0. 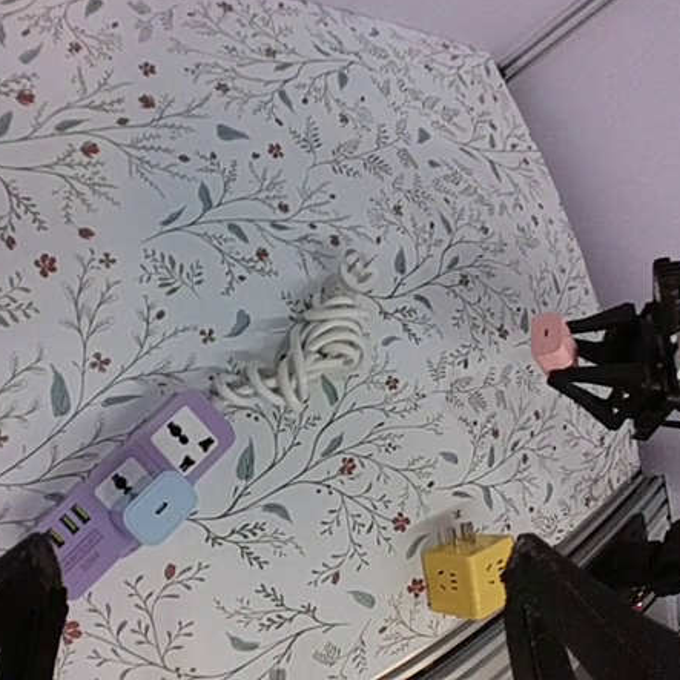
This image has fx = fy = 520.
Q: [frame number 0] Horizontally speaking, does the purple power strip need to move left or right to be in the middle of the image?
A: Right
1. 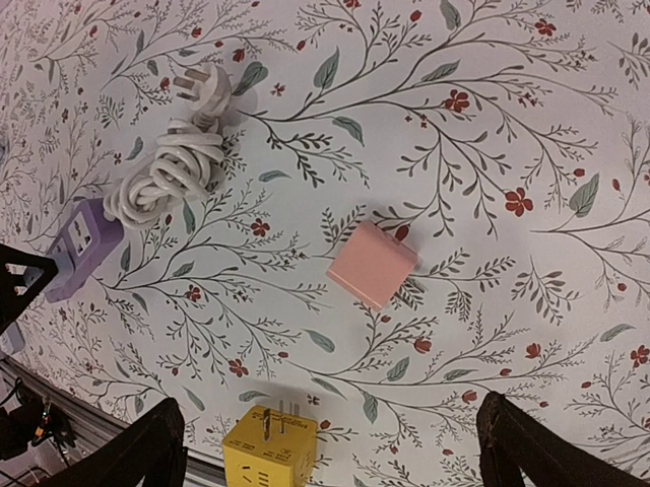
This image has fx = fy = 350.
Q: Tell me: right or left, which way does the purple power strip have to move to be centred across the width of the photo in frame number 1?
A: Right
